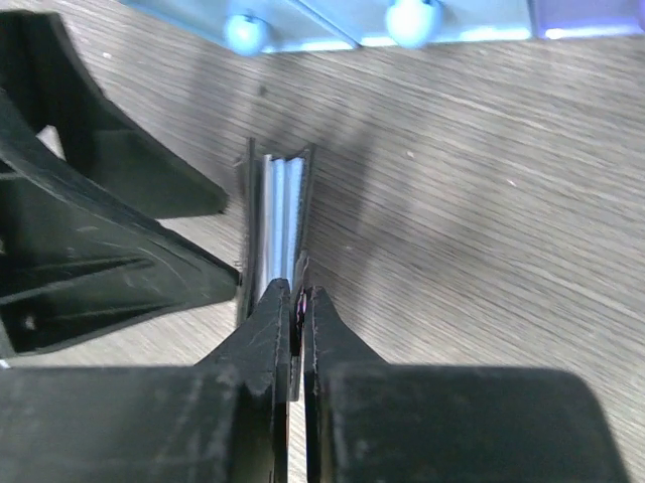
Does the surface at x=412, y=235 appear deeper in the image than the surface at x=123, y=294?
yes
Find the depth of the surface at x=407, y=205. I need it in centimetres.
approx. 19.9 cm
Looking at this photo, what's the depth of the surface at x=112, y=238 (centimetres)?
approx. 14.5 cm
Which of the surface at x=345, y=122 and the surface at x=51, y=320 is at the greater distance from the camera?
the surface at x=345, y=122
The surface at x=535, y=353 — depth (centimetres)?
approx. 17.9 cm
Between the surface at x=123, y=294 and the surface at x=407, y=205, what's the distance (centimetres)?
approx. 12.4 cm
